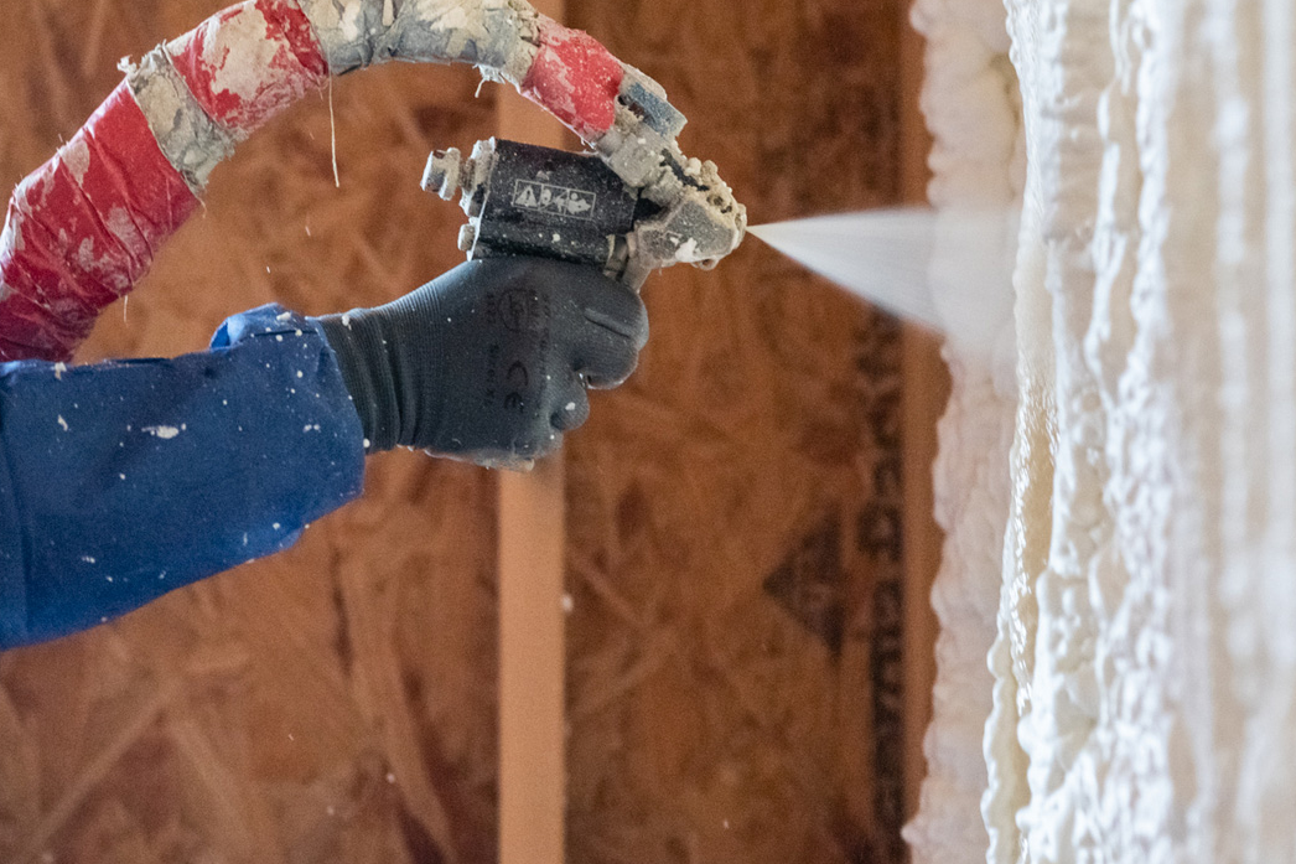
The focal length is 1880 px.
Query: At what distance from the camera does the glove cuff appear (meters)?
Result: 0.812 m.
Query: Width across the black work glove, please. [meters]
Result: 0.092 m.
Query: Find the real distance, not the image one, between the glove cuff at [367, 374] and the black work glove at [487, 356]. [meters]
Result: 0.052 m.
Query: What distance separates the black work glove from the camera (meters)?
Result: 0.829 m.
